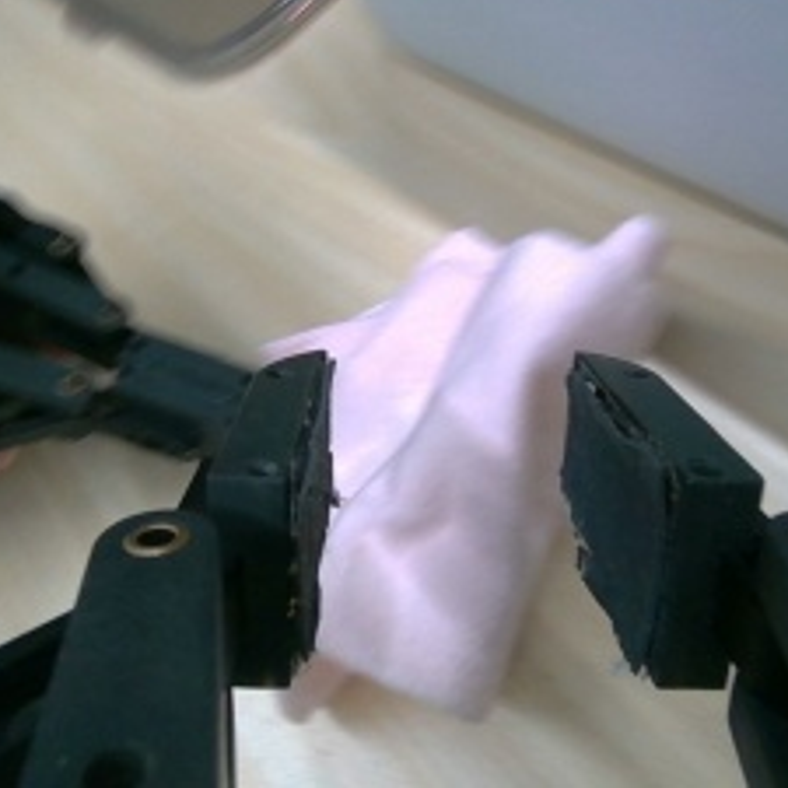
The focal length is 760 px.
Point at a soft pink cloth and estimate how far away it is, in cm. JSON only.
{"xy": [551, 299], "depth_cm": 13.0}
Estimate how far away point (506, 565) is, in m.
0.133
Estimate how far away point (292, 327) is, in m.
0.215
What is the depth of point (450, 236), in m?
0.207
